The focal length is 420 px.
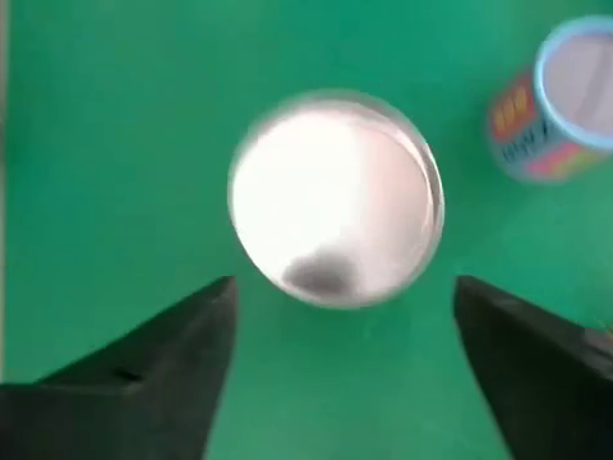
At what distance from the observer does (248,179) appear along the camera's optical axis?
143mm

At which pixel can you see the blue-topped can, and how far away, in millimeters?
[586,87], 191 millimeters

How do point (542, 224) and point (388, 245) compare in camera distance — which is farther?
point (542, 224)

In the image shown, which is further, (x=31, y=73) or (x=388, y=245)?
(x=31, y=73)

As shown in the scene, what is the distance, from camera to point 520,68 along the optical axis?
0.251 m

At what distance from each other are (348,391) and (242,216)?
12.8 cm

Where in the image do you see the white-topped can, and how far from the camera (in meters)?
[336,198], 0.142 meters

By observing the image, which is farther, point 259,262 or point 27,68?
point 27,68

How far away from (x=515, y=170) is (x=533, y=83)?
5.7cm

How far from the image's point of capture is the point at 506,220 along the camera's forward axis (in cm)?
23.6

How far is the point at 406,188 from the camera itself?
5.47 inches

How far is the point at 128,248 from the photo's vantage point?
0.232 meters

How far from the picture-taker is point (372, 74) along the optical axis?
0.248 metres

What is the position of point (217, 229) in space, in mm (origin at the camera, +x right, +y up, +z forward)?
(-49, 0, 234)

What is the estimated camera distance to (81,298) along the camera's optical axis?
22.9 cm

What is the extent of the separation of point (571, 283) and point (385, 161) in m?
0.162

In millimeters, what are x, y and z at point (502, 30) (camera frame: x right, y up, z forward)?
(121, 123, 255)

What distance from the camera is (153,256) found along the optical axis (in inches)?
9.11

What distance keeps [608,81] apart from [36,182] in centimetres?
29.7
